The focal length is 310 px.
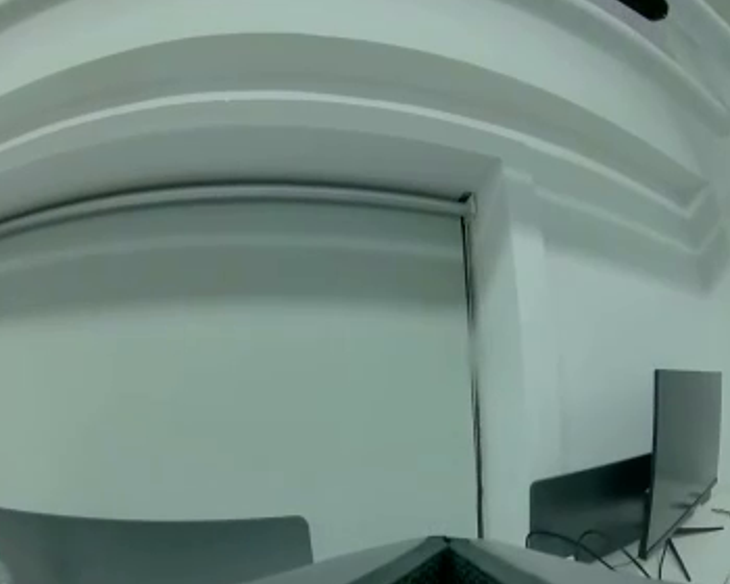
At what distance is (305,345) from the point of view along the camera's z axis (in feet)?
2.590

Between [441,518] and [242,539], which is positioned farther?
[441,518]

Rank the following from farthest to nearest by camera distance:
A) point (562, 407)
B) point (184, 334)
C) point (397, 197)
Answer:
1. point (397, 197)
2. point (184, 334)
3. point (562, 407)

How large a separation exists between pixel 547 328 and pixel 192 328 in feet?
2.809

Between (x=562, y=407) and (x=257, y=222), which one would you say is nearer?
(x=562, y=407)

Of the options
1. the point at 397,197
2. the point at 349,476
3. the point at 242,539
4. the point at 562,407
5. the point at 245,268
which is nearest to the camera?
the point at 242,539

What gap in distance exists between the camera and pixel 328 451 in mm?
705

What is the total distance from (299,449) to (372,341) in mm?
325

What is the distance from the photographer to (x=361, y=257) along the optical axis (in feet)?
2.898

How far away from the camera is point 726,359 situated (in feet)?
2.267

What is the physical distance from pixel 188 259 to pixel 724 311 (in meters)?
1.820

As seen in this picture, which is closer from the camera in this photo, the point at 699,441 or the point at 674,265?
the point at 699,441

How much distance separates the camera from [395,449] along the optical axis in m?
0.719

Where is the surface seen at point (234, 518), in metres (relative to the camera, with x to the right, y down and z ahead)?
(-0.348, 0.513, 0.632)

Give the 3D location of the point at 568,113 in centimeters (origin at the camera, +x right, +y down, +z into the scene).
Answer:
(56.8, -58.8, 82.4)

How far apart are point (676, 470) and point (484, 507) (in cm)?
50.6

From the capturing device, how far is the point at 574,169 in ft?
2.857

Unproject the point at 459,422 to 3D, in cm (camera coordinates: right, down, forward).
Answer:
(24.6, 34.2, 75.6)

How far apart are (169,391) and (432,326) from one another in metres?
0.689

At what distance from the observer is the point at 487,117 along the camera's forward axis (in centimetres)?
86.7

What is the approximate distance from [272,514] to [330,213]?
2.604 ft

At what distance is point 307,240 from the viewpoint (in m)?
0.883

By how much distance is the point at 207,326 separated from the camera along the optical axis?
784 mm
